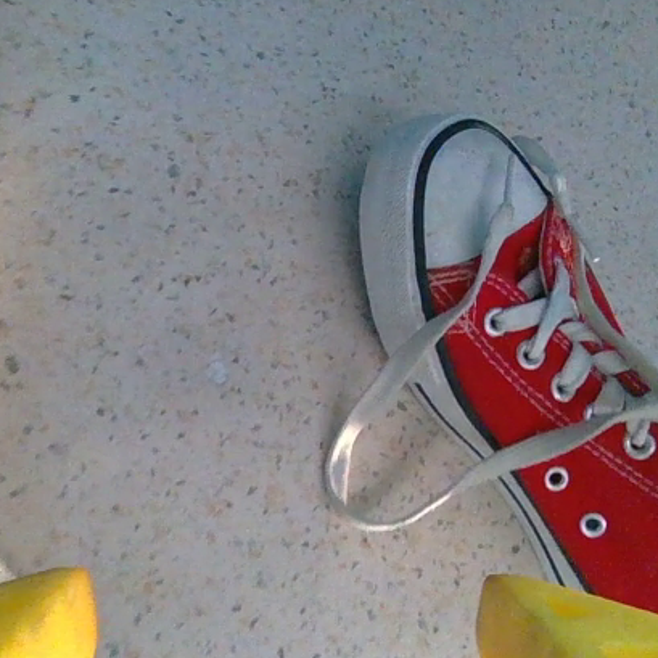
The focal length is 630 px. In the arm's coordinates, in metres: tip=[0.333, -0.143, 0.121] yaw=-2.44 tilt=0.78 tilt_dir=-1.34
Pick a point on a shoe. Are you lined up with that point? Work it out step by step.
Shoe: at (628, 478)
Spot straight below the gripper: (140, 556)
Offset right in the picture ≈ 0.151 m
Offset up in the picture ≈ 0.024 m
Picture right, in the arm's axes = (cos(yaw), sin(yaw)) = (cos(-2.44), sin(-2.44)) = (-0.764, -0.645)
Picture up, in the arm's axes = (-sin(yaw), cos(yaw)) = (0.645, -0.764)
Move = offset right · picture right + offset up · picture up = 0.151 · (-0.764, -0.645) + 0.024 · (0.645, -0.764) = (-0.100, -0.116) m
New position = tip + move = (0.333, -0.143) + (-0.100, -0.116) = (0.233, -0.259) m
Length of the move = √((-0.100)² + (-0.116)²) = 0.153 m
Lined up (within 0.02 m)? 0.153 ≥ 0.02, so no
